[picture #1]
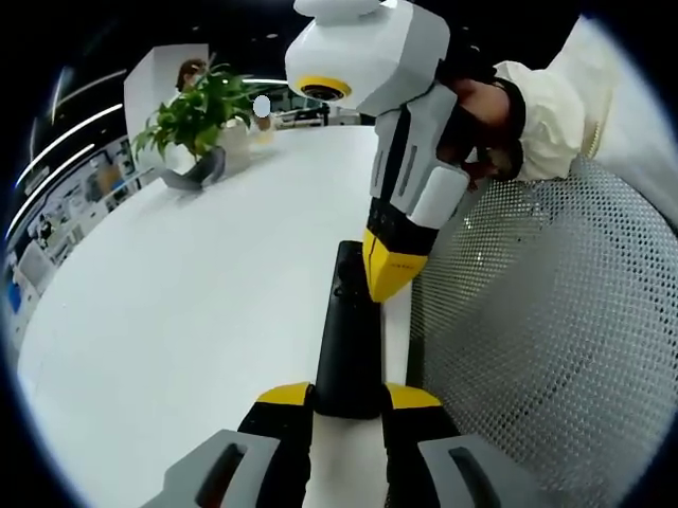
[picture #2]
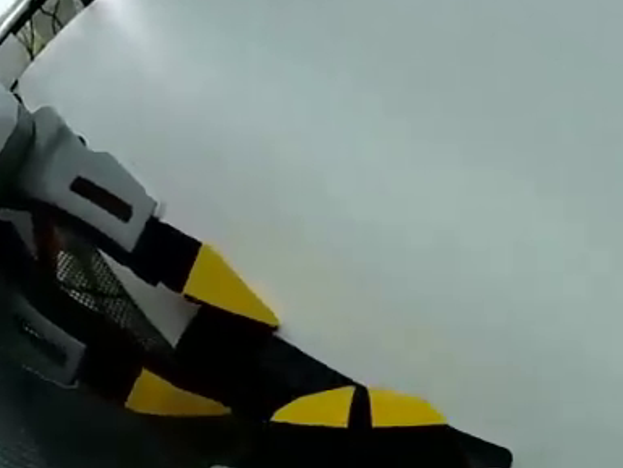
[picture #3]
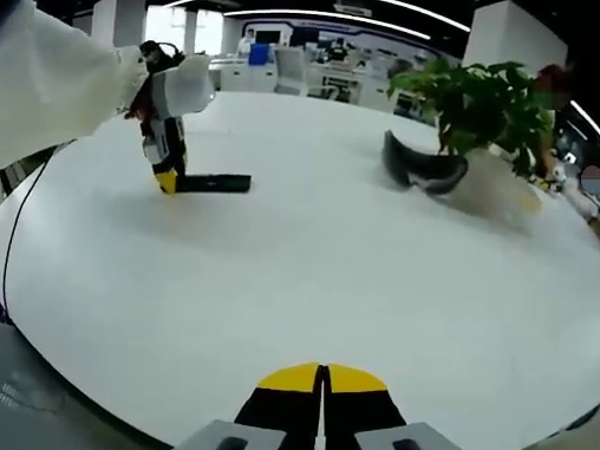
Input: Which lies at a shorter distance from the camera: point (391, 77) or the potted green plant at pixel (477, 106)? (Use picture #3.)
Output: Going with the potted green plant at pixel (477, 106).
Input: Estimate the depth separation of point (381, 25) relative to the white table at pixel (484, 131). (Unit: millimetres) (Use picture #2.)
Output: 54 mm farther.
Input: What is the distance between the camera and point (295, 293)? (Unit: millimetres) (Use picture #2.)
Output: Maybe 157 mm.
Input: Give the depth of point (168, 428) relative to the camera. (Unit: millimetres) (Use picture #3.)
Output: 124 mm or so.
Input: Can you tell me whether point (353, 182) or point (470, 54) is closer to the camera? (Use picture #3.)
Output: The nearer one is point (353, 182).
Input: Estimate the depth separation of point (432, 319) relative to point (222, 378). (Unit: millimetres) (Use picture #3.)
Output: Approximately 56 mm.
